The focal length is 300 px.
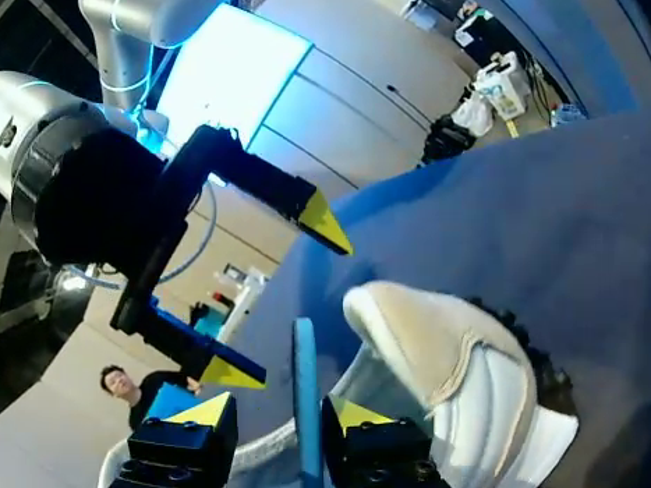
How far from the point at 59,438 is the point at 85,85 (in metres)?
4.080

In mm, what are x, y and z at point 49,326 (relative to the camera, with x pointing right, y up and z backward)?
(-5565, -1504, -3844)

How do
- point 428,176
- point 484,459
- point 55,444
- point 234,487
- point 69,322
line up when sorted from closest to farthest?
point 484,459 → point 234,487 → point 428,176 → point 55,444 → point 69,322

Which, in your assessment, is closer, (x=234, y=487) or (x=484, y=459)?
(x=484, y=459)

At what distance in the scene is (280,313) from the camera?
2.062 ft

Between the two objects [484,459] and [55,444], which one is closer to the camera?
[484,459]

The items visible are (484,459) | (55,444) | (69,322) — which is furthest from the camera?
(69,322)

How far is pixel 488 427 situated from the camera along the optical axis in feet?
0.230

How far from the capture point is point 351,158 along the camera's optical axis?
2.163 m

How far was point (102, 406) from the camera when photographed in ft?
5.436

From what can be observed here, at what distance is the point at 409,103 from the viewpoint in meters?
2.192

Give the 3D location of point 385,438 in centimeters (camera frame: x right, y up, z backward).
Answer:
(2.0, -5.5, -7.1)

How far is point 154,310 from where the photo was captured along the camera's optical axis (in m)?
0.145

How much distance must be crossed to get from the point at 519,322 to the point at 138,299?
23.2 centimetres

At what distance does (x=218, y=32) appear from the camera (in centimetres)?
120.8

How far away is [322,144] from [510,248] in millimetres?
2044

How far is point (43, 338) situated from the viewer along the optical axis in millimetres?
3619

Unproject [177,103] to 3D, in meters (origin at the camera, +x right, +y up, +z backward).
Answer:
(-0.831, 0.871, -1.459)

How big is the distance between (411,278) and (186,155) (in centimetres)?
23.9

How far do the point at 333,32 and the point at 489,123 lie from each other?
4.532 ft

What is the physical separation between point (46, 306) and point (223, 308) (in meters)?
5.191

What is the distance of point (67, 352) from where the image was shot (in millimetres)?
1775
